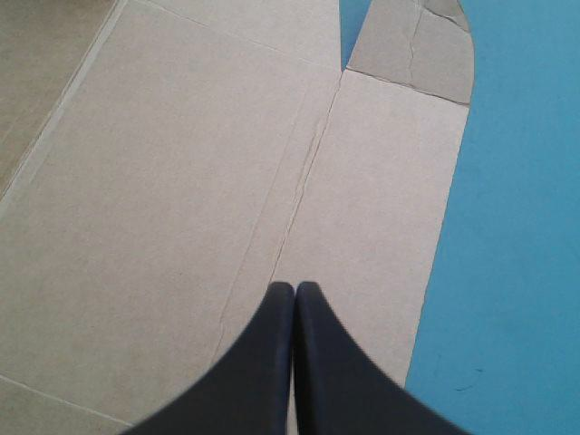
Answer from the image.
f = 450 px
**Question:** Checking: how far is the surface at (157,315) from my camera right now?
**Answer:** About 27.8 centimetres

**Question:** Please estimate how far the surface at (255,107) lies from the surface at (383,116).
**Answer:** About 9.6 centimetres

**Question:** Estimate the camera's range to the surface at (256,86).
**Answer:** About 33.7 centimetres

